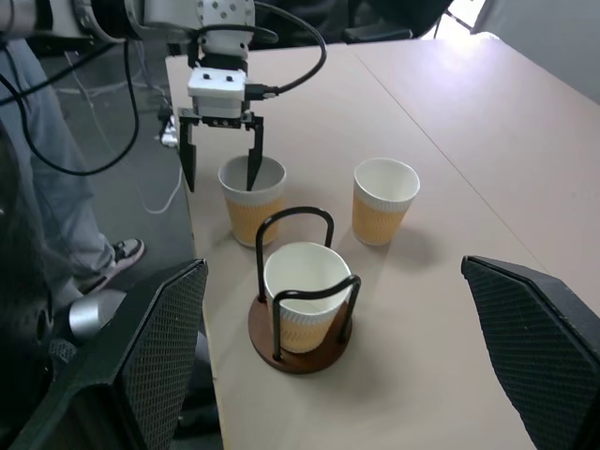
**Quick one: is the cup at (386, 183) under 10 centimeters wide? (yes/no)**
yes

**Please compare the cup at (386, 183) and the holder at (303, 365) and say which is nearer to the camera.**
the holder

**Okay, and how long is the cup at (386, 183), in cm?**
10.0 centimeters

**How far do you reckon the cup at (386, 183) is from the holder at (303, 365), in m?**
0.228 meters

